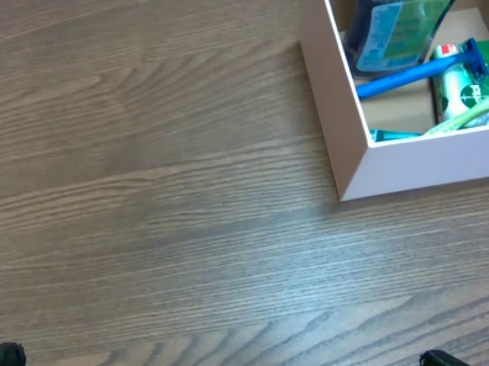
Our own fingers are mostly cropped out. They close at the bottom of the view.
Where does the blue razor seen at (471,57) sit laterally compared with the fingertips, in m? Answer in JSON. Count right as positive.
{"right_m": 0.213}
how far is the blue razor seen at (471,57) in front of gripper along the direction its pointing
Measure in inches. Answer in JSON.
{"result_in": 11.8}
